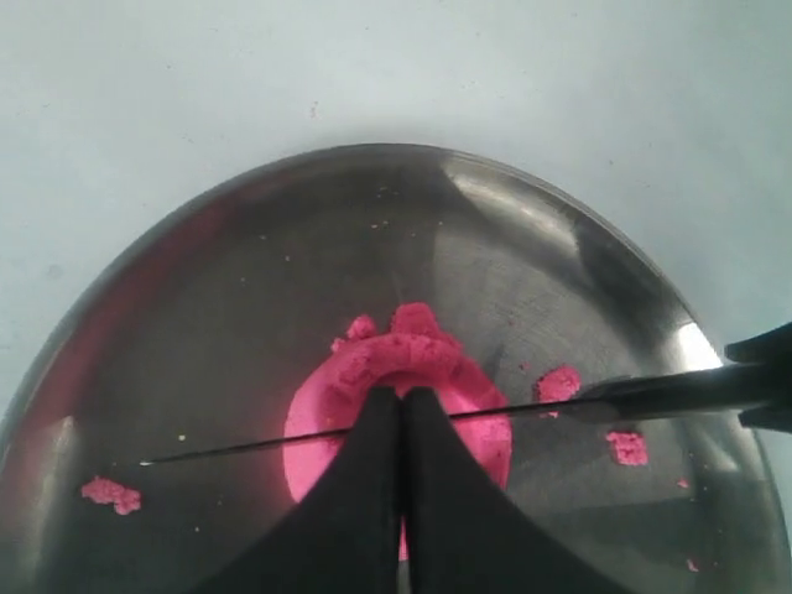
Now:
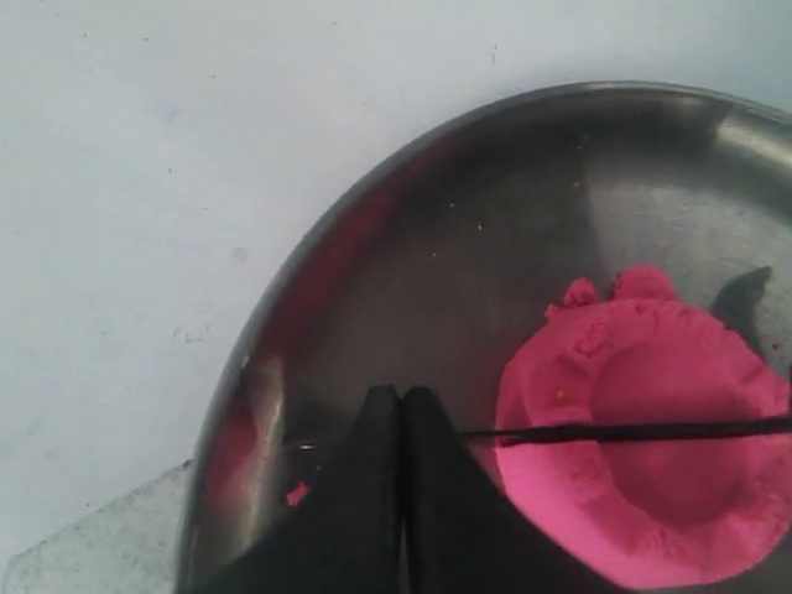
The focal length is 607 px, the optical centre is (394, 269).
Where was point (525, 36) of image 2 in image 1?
[343, 96]
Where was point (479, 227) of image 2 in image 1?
[285, 259]
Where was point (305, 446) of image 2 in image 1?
[101, 445]
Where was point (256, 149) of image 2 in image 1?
[80, 173]
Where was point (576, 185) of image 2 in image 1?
[372, 229]
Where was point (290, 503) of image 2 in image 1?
[81, 494]
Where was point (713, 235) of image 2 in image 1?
[477, 279]
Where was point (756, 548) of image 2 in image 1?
hidden
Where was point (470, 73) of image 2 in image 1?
[292, 124]
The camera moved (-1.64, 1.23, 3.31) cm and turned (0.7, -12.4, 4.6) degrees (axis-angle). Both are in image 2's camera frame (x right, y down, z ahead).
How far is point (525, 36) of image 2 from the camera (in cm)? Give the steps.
Same point in image 1: (343, 96)
Lens distortion: small
With the camera's turn undone = (343, 96) rotated by (-0.7, 12.4, -4.6) degrees = (461, 103)
Parallax in y = 103 - 36 = 67 px
Pixels from centre = 103 - 269 = -166 px
Depth = (focal length * move down - pixels from centre * move ahead) / parallax = (607 * 1.23 - (-166) * 3.31) / 67 = (746.61 - (-549.46)) / 67 = 1296.07 / 67 = 19.3 cm
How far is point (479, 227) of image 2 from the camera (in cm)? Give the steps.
Same point in image 1: (285, 259)
Lens distortion: small
With the camera's turn undone = (285, 259) rotated by (-0.7, 12.4, -4.6) degrees = (417, 270)
Parallax in x = 417 - 479 = -62 px
Pixels from centre = 417 - 394 = 23 px
Depth = (focal length * move right - pixels from centre * move ahead) / parallax = (607 * (-1.64) - 23 * 3.31) / (-62) = (-995.48 - 76.13) / (-62) = -1071.61 / (-62) = 17.3 cm
